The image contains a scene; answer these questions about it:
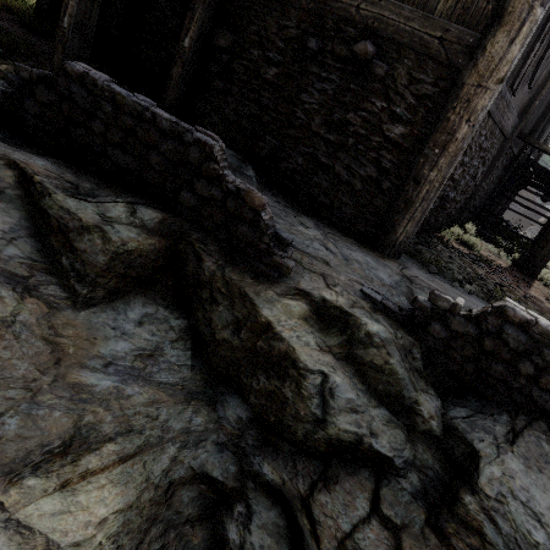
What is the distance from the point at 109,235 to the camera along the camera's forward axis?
315 cm

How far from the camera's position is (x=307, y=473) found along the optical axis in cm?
345

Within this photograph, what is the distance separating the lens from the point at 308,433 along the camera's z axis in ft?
11.3

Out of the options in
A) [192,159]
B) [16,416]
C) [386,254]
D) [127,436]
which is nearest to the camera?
[16,416]

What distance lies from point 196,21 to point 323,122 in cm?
300

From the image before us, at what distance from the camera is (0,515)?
2131mm

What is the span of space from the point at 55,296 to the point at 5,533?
5.37 ft

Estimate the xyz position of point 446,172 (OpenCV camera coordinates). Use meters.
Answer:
(2.36, -1.37, 5.51)

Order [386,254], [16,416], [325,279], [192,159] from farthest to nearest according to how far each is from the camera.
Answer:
1. [386,254]
2. [325,279]
3. [192,159]
4. [16,416]

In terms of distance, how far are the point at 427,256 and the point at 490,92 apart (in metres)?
2.62

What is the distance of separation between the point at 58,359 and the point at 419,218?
488 centimetres

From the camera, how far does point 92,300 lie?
3267 mm

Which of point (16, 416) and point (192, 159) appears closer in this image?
point (16, 416)

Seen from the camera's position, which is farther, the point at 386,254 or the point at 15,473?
the point at 386,254

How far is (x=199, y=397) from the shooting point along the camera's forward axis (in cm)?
354

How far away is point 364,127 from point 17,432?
18.6ft

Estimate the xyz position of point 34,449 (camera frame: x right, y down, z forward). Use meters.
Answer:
(-1.54, 1.13, 2.43)

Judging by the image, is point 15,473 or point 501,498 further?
point 501,498

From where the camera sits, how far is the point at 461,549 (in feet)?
9.84

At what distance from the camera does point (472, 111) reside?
205 inches

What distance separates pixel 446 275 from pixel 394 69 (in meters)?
3.33

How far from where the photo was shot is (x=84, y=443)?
2.64 metres

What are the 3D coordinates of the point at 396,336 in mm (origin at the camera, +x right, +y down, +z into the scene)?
(1221, 637, 3869)
